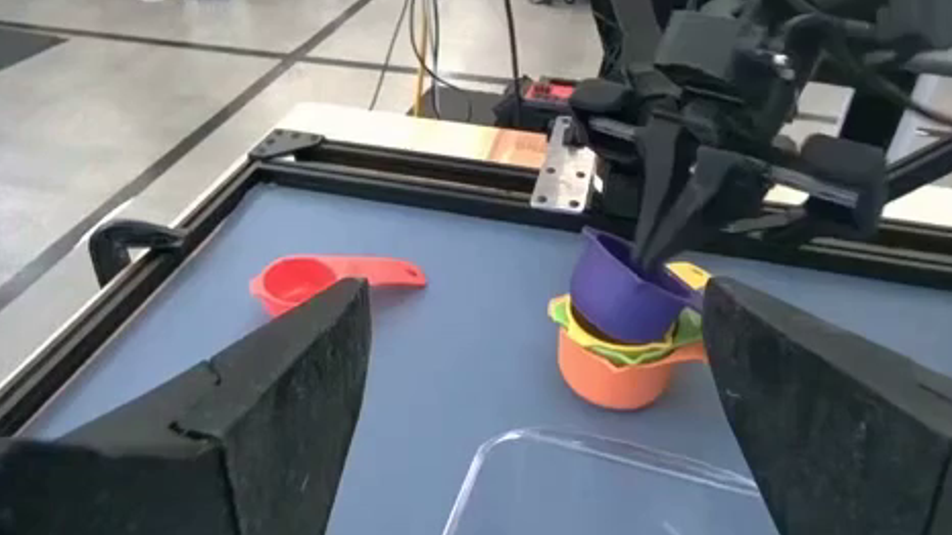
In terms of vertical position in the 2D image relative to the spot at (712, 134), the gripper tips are further down.
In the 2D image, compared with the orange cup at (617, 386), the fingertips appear higher.
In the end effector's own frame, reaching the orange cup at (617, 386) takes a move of 7.8 cm to the right, 20.9 cm down and 26.1 cm forward.
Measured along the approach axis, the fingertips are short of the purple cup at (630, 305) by 26.4 cm.
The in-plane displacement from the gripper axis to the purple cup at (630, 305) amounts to 8.1 cm to the right and 15.0 cm down.
